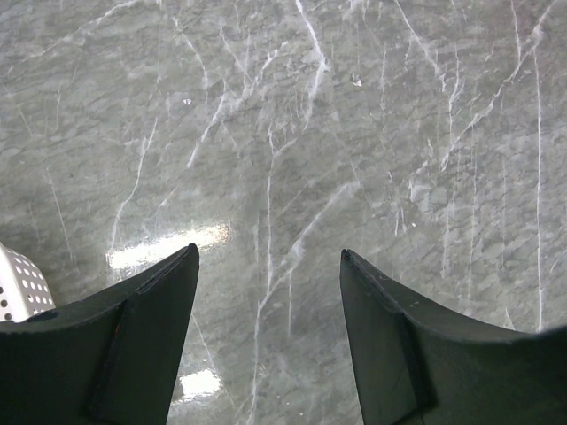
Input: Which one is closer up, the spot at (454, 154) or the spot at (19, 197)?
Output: The spot at (19, 197)
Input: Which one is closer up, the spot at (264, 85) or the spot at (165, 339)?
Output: The spot at (165, 339)
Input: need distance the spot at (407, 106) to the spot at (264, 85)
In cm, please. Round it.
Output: 15 centimeters
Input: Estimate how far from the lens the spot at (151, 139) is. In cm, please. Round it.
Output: 33 centimeters
